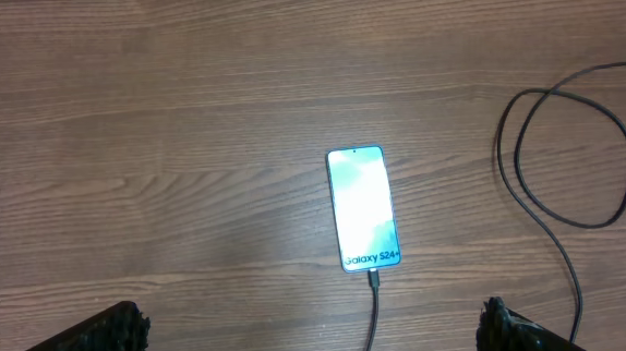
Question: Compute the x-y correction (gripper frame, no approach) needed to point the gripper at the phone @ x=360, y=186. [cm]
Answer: It's 5.7 centimetres to the right and 11.9 centimetres down.

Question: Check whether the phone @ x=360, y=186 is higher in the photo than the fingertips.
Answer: Yes.

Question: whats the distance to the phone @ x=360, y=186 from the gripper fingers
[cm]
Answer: Estimated at 37.3 centimetres.

